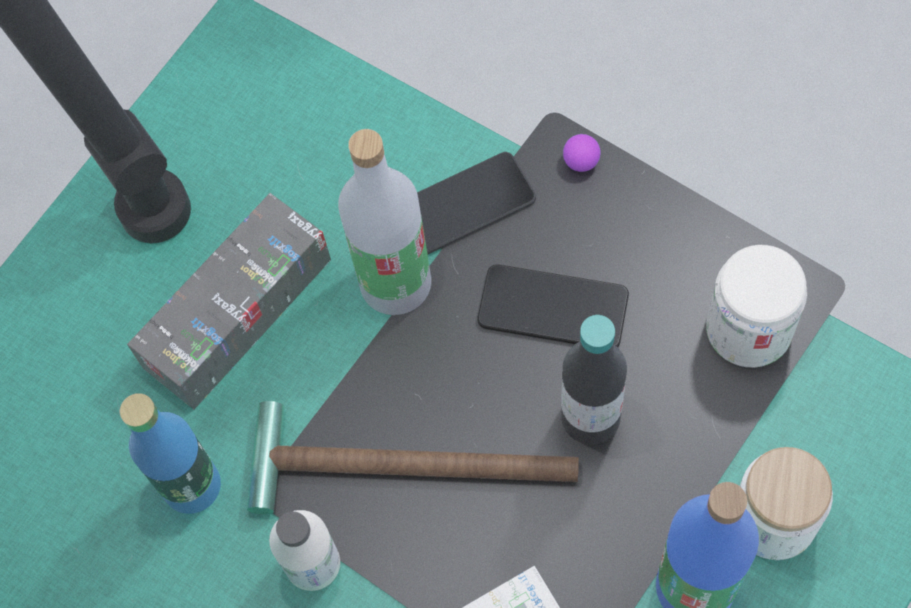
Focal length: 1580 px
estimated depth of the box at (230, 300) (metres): 1.60
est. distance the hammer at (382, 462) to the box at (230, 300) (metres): 0.22
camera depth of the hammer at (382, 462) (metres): 1.57
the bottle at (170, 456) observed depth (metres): 1.45
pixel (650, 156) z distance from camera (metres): 2.55
